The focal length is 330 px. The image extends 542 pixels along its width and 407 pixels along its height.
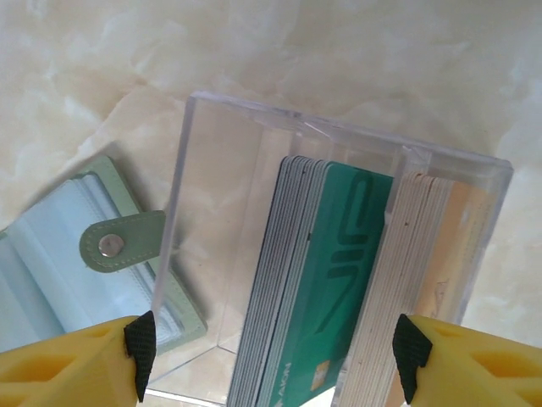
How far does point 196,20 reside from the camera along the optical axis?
0.16 m

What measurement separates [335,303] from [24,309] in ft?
0.63

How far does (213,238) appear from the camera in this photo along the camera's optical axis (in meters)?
0.17

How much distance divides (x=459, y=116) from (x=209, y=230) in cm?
12.7

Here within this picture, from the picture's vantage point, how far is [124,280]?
183 millimetres

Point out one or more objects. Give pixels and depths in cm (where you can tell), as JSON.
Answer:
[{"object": "tab clasp", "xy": [118, 244], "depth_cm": 14.7}, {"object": "credit cards", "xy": [339, 254], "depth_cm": 10.7}, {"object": "clear box", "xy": [220, 170]}]

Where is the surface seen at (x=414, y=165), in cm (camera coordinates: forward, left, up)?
(14.4, -6.2, 1.8)

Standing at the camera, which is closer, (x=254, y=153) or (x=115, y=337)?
(x=115, y=337)

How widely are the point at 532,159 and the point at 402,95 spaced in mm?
61

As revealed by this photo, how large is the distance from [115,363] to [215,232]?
99mm

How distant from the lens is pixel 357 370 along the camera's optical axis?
0.11m

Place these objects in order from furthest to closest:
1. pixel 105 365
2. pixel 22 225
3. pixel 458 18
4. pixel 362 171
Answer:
pixel 22 225 → pixel 458 18 → pixel 362 171 → pixel 105 365

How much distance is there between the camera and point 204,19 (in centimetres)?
16.0

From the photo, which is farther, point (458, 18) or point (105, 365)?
point (458, 18)

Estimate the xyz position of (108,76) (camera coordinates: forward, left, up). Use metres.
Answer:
(0.172, 0.085, 0.068)

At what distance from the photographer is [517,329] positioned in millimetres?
148

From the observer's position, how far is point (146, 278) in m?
0.18

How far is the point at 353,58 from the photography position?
5.86 inches
